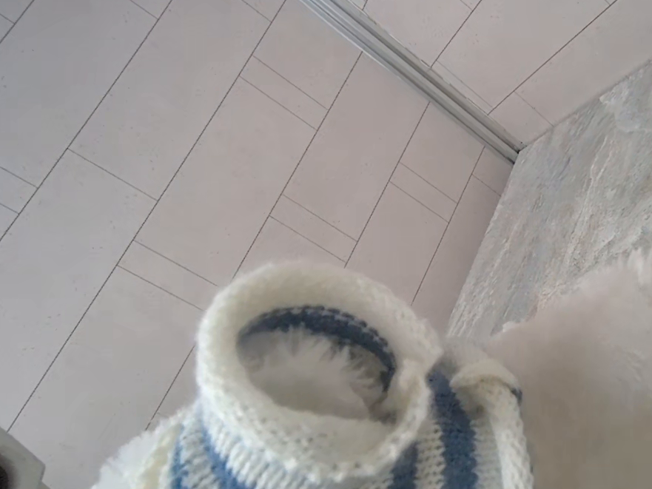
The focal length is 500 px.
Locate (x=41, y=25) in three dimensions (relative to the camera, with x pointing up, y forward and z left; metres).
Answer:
(0.261, 0.792, 0.353)

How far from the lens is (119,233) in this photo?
752mm

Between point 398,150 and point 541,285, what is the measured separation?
0.386 meters

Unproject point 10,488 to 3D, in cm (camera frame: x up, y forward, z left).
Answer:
(-8.4, 20.3, 11.0)

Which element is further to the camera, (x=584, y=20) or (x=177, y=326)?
(x=177, y=326)

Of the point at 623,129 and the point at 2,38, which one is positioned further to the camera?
the point at 2,38

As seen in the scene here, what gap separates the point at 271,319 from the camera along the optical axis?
10.9 cm

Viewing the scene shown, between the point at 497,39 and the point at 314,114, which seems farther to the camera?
the point at 314,114

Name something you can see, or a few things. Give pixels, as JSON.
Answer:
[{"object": "bear", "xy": [642, 378]}]

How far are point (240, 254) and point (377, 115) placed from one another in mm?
305

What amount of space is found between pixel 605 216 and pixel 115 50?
2.239ft

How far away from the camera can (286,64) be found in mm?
837

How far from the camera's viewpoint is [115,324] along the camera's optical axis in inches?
28.58

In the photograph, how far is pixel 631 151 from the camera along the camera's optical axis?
0.490m

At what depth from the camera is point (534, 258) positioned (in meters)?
0.573

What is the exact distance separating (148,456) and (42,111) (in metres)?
0.746

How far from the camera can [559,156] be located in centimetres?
65.2

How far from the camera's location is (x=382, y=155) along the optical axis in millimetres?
836
